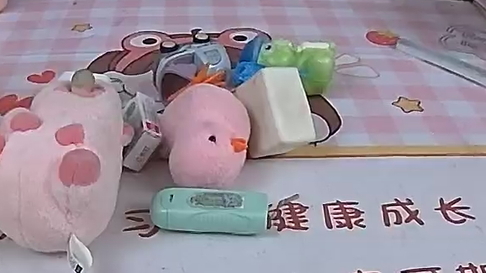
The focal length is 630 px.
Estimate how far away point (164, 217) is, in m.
0.36
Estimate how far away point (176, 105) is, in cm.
40.8
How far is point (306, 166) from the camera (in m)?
0.43
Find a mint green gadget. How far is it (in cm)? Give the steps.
Position in the image: (209, 211)
Edges: (151, 208), (267, 214)
Span in the image = √((267 - 151)² + (214 - 208)²) = 116 px
Physical span ≈ 6.8 cm
Depth = focal length × physical span / span in the image = 630 × 6.8 / 116 = 36.9 cm
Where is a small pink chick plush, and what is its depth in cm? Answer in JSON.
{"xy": [205, 144], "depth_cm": 37.8}
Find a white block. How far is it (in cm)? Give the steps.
Position in the image: (281, 110)
Edges: (264, 68), (286, 152)
Span in the image = √((286 - 264)² + (152 - 68)²) = 87 px
Physical span ≈ 5.7 cm
Depth = focal length × physical span / span in the image = 630 × 5.7 / 87 = 41.3 cm
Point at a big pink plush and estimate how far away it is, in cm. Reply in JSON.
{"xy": [45, 173], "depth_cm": 31.0}
